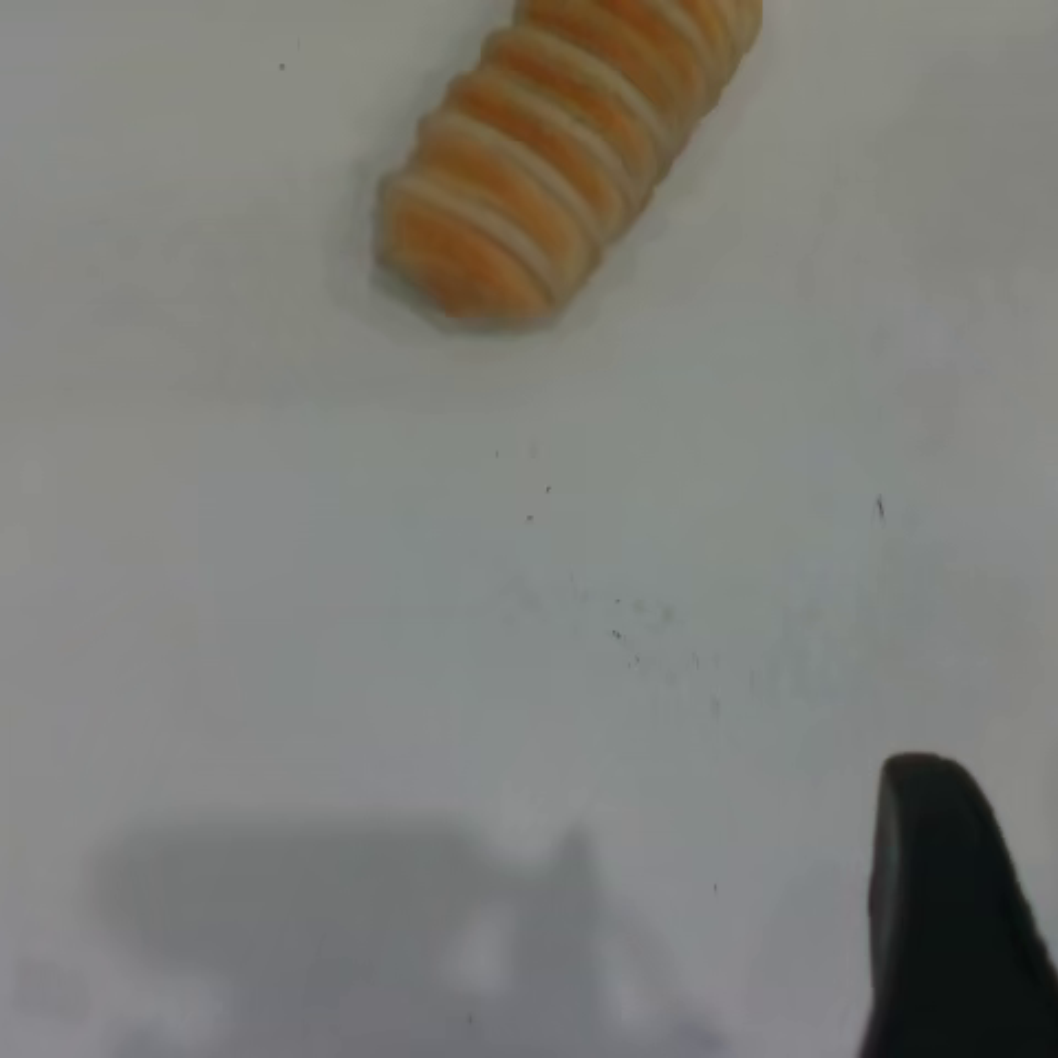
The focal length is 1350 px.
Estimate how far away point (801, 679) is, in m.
0.394
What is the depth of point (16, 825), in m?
0.346
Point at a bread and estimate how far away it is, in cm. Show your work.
Pixel: (558, 155)
Endpoints: (479, 58), (651, 197)
Span in pixels = √((651 - 479)² + (197 - 58)²) = 221 px
True span ≈ 6.2 cm
Distance from the camera = focal length × true span / span in pixels = 1350 × 6.2 / 221 = 37.9 cm
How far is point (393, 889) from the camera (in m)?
0.360
